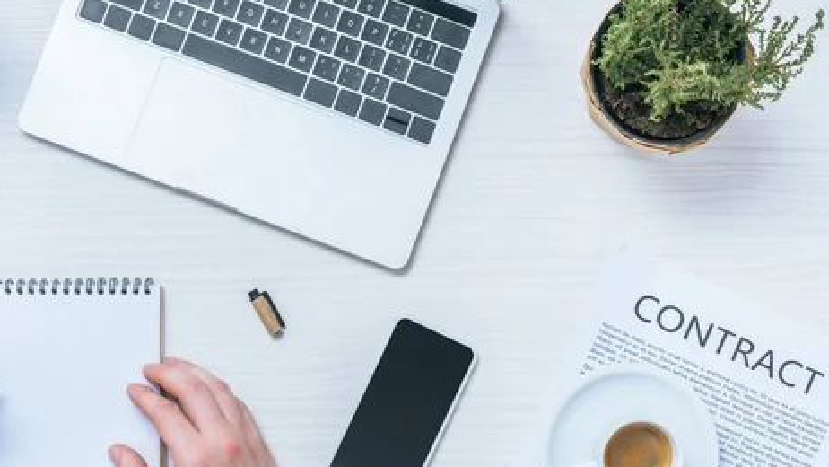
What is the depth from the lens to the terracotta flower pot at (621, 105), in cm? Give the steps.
Edge pixels: (592, 34), (705, 144)
Physical size parallel to the image plane ≈ 12.6 cm
Size in the image = √((705 − 592)² + (144 − 34)²) = 158 px
Focal length ≈ 1020 px
Depth = focal length × physical size / size in the image = 1020 × 12.6 / 158 = 81.3 cm
